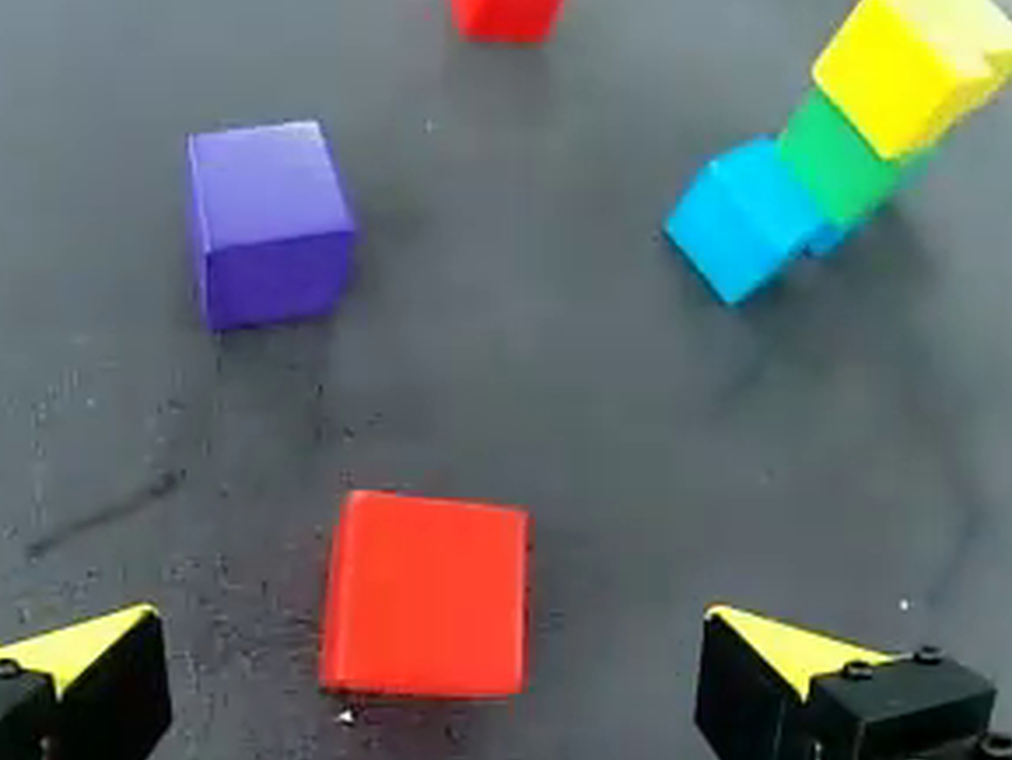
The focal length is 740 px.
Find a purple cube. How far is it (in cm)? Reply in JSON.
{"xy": [267, 222], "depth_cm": 13.2}
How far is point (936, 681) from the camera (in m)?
0.069
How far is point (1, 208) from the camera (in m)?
0.151
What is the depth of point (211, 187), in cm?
13.2
